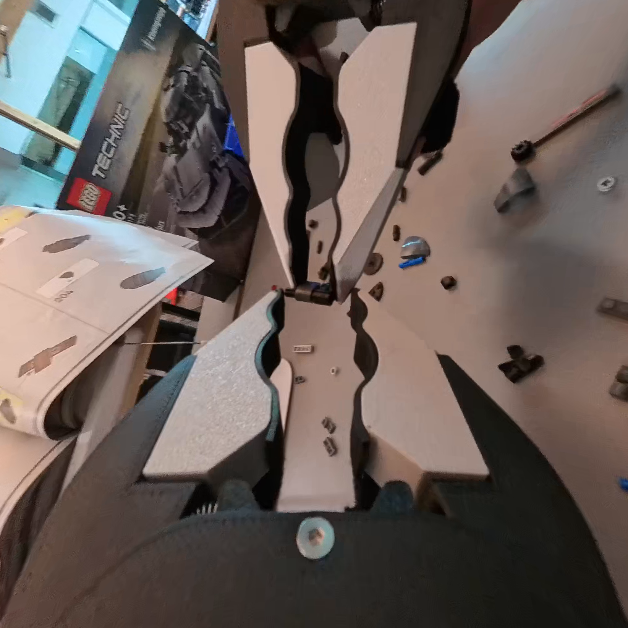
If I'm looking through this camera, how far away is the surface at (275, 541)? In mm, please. 47 millimeters from the camera.
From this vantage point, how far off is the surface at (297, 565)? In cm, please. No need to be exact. Approximately 4 centimeters.
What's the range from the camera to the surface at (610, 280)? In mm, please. The depth is 172 millimeters.
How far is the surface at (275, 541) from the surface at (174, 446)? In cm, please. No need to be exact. I get 3 centimeters.
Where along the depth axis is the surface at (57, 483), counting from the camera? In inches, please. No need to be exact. Maybe 9 inches.
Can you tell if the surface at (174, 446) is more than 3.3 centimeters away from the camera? yes
